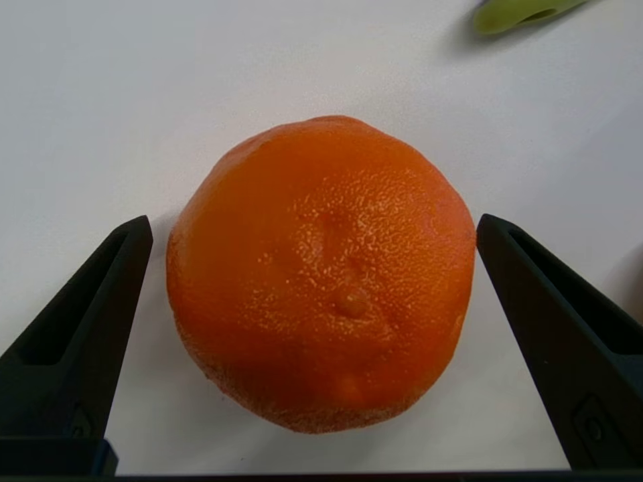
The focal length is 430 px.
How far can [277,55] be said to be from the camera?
150mm

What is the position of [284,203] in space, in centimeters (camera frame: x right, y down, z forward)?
(-0.7, -0.7, 7.8)

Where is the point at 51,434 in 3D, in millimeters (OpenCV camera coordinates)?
(-41, 29, 62)

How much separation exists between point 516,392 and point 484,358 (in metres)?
0.020

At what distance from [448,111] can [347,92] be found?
0.129ft

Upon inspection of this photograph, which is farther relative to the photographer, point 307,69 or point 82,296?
point 307,69

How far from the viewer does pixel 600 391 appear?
0.255ft

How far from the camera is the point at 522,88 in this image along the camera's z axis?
0.173 metres

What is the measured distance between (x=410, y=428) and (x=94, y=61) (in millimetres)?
169

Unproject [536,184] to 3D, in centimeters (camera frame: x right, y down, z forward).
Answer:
(8.3, -2.2, 17.5)

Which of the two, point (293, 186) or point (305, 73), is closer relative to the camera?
point (293, 186)

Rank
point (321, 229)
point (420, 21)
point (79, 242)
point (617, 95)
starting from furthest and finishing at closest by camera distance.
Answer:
point (617, 95) → point (420, 21) → point (79, 242) → point (321, 229)

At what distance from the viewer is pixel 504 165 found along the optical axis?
0.562 feet

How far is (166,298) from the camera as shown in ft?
0.460

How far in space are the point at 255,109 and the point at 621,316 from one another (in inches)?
4.63

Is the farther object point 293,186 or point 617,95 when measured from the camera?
point 617,95

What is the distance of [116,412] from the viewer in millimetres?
136

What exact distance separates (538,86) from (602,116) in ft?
0.100

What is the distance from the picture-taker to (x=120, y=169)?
137mm

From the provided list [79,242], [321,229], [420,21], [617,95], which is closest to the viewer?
[321,229]

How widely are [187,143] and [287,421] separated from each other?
0.097 meters

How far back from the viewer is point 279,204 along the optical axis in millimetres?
78

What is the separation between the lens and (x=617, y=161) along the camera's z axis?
18.4 cm
